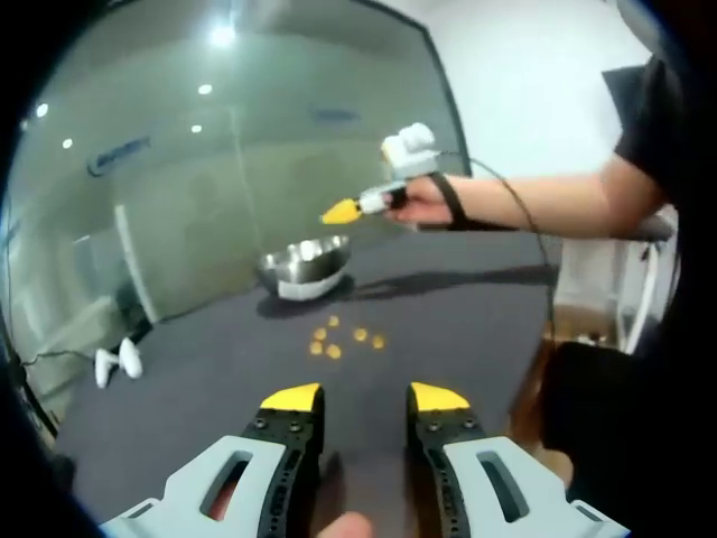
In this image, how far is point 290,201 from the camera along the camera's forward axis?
737mm

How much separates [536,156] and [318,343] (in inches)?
60.72

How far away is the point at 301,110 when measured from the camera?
69.5 cm

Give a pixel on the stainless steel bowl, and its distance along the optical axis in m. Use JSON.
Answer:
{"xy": [305, 267], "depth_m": 0.372}

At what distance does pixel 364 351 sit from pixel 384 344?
25 millimetres

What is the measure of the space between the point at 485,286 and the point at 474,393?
8.37 inches

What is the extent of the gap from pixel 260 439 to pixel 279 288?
0.341 metres

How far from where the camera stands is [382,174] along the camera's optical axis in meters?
0.958

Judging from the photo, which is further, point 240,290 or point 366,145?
point 366,145

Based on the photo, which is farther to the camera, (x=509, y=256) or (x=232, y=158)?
(x=232, y=158)

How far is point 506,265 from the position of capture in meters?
0.393

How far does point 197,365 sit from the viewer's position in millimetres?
273

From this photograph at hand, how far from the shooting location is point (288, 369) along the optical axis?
0.823 feet

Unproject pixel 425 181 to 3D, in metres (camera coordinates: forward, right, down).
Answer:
(0.312, 0.084, -0.129)

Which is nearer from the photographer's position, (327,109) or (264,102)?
(264,102)

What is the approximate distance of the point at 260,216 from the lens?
2.239 feet

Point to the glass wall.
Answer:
(225, 168)

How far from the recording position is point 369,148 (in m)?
0.899

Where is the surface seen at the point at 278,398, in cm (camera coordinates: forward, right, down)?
(9.4, -4.1, 5.9)

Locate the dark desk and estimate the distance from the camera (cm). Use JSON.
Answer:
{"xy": [448, 325], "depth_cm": 26.9}
